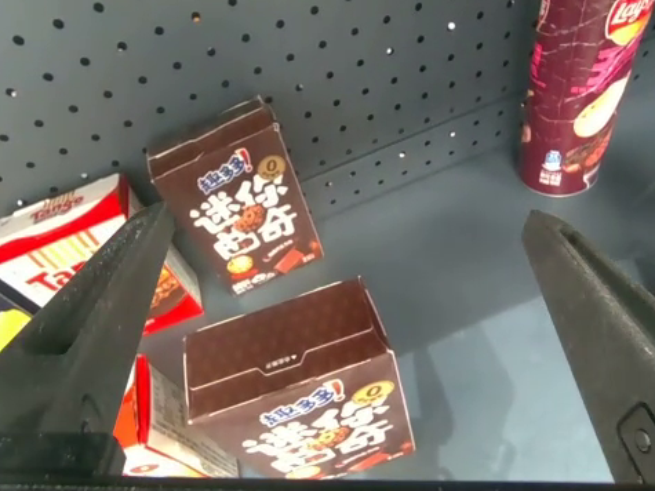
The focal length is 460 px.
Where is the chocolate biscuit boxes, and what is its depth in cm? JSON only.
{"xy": [286, 388], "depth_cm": 18.6}
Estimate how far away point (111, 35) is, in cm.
27.7
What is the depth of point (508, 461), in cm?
28.6
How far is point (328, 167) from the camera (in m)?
0.40
